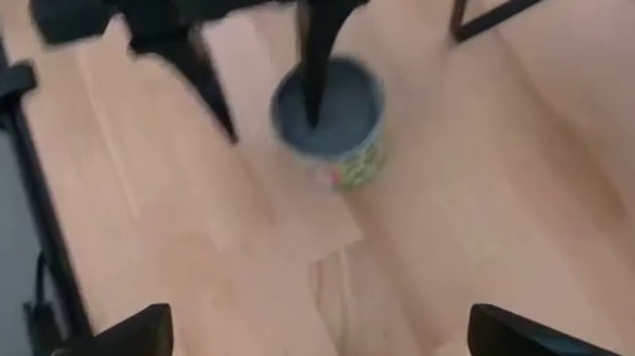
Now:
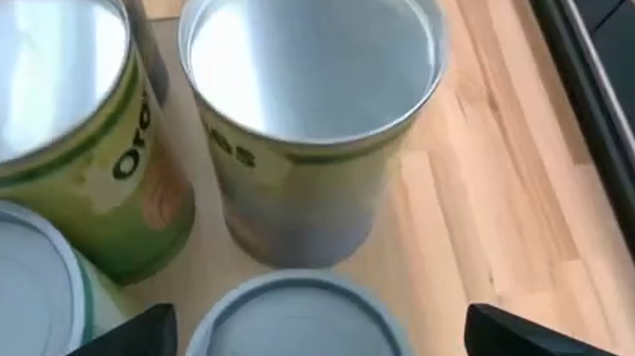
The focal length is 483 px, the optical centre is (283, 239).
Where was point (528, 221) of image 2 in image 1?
out of view
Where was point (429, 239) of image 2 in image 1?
out of view
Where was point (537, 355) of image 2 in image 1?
on the gripper
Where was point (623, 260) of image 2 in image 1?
out of view
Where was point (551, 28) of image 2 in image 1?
out of view
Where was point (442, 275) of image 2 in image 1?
out of view
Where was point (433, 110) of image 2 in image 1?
out of view
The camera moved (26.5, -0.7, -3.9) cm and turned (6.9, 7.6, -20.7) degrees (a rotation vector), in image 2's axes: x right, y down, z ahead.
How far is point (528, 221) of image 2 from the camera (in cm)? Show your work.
In image 1: out of view, so can't triangulate
Depth ≈ 36.8 cm
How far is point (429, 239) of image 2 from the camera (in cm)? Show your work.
In image 1: out of view, so can't triangulate
Depth ≈ 36.3 cm
